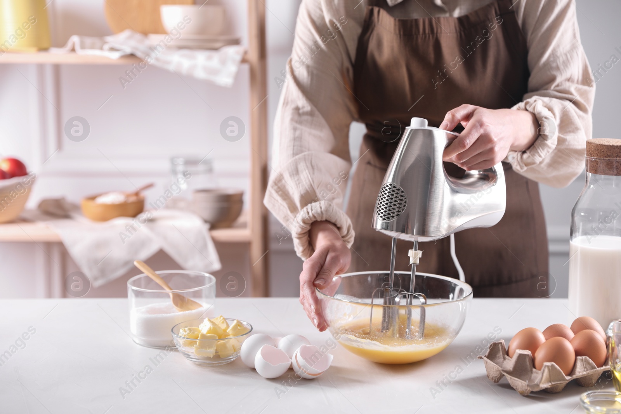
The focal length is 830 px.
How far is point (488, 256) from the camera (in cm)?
158.6
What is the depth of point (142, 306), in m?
1.135
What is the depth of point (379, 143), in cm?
158.9
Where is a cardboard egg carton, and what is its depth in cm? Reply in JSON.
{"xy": [533, 376], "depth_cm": 98.7}
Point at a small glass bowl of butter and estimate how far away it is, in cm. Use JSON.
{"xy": [211, 339], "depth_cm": 104.5}
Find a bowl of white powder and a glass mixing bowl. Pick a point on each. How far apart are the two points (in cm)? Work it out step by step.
Bowl of white powder: pixel (161, 306), depth: about 114.9 cm
Glass mixing bowl: pixel (395, 341), depth: about 104.0 cm
Gap across the image: about 31.5 cm
Depth gap = 114.9 - 104.0 = 10.9 cm
Straight-line distance = sqrt(gap across the image^2 + depth gap^2) = sqrt(31.5^2 + 10.9^2) = 33.3 cm
